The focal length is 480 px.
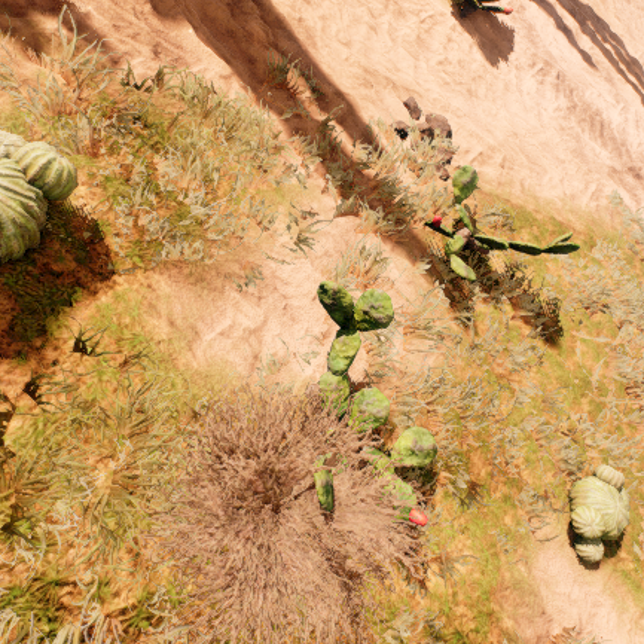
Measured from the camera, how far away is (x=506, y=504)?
226 centimetres

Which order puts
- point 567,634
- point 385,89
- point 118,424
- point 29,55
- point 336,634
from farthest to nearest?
point 385,89
point 567,634
point 29,55
point 336,634
point 118,424

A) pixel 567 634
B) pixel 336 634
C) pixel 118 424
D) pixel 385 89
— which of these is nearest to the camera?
pixel 118 424

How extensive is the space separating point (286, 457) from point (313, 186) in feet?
4.84

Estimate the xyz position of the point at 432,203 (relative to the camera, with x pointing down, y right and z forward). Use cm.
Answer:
(-68, 62, 271)

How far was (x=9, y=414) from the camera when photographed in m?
1.32

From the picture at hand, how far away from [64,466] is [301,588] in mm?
797

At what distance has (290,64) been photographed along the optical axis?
9.09ft

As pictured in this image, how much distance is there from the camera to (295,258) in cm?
218

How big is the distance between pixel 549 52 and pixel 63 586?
19.0 ft

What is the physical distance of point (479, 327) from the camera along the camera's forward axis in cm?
268

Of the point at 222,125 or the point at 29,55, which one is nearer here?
the point at 29,55

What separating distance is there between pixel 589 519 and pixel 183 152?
247 cm

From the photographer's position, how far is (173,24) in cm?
238

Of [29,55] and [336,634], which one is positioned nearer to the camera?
[336,634]

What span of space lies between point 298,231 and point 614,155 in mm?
3956

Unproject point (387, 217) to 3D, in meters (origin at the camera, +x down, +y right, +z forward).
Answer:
(-0.55, 0.34, 2.50)

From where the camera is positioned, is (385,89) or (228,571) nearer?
(228,571)

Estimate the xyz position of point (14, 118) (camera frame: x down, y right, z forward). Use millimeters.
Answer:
(-734, -1108, 1671)

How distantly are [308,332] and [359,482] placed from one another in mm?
677

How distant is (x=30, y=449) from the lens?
4.32ft

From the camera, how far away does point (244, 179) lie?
215cm

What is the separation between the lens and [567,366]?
2.92 meters
